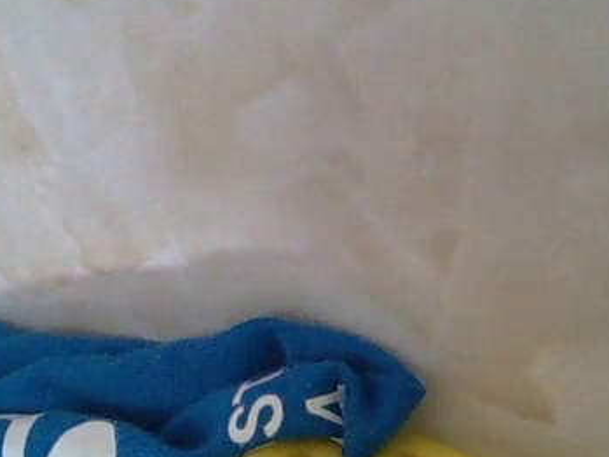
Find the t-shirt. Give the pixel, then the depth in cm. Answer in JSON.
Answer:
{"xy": [133, 424], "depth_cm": 11.8}

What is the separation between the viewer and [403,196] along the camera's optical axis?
0.077m

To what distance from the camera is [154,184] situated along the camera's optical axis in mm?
106

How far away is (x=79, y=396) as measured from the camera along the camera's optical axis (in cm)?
12.5

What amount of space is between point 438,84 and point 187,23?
36mm

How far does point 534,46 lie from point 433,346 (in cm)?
3.8

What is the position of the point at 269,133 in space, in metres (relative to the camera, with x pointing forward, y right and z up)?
(0.086, -0.004, 0.012)

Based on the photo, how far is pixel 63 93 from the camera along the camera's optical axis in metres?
0.111

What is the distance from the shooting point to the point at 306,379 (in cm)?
9.0

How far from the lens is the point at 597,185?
0.206 feet

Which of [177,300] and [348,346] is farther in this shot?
[177,300]

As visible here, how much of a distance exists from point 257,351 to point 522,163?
5.1cm

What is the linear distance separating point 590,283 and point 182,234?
0.061 m

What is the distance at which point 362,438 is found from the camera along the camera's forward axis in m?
0.083

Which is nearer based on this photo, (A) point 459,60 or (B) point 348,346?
(A) point 459,60

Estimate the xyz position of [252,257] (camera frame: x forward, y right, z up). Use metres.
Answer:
(0.098, -0.007, -0.004)

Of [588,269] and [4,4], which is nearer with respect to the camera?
[588,269]

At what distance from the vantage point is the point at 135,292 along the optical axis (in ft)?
0.398
